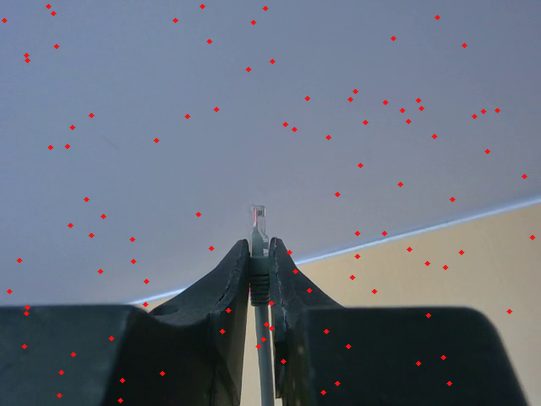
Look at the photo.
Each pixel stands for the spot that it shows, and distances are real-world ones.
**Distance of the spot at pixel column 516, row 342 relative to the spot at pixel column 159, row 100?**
~0.434 meters

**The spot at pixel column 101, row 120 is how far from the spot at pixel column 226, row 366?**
~0.329 meters

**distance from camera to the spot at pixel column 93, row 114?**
~0.329 meters

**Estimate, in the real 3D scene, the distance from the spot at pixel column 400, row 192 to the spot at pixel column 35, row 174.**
~0.445 meters

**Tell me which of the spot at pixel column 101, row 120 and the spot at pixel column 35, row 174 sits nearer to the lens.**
the spot at pixel column 101, row 120

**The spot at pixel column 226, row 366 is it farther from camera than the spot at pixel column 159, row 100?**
no

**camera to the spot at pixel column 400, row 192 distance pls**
~0.412 meters

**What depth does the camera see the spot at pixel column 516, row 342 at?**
~0.341 meters

